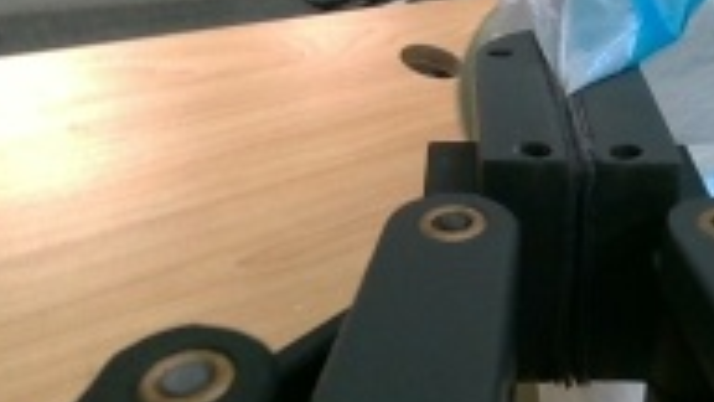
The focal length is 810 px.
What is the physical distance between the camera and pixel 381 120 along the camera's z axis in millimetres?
524

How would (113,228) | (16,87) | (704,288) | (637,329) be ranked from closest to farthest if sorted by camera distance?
(704,288), (637,329), (113,228), (16,87)

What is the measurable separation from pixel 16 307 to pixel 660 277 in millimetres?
339

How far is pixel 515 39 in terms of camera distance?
11.8 cm

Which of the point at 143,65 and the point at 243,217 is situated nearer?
the point at 243,217

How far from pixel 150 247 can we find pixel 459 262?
35.2 centimetres

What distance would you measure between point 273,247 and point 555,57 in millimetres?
322

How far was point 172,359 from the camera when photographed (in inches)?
2.61

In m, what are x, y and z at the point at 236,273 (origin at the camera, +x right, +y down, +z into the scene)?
(-0.055, 0.033, 0.402)

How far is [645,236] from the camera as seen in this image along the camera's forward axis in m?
0.084

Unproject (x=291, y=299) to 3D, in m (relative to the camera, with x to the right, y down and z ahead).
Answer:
(-0.029, 0.045, 0.395)

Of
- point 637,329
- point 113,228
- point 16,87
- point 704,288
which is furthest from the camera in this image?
point 16,87

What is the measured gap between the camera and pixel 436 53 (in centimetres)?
61.2

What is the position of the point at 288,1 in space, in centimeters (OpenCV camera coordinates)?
(-15.9, -47.5, 194.1)

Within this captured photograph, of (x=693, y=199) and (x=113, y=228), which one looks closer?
(x=693, y=199)

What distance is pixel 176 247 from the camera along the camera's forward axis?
1.347ft

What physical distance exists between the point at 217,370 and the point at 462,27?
61.7 centimetres

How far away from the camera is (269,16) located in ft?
6.128

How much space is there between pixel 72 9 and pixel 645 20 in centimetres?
178.1

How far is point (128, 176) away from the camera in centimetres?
44.4

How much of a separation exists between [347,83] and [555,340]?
0.477 metres

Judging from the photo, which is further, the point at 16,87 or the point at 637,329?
the point at 16,87

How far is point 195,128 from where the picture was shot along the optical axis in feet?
1.592
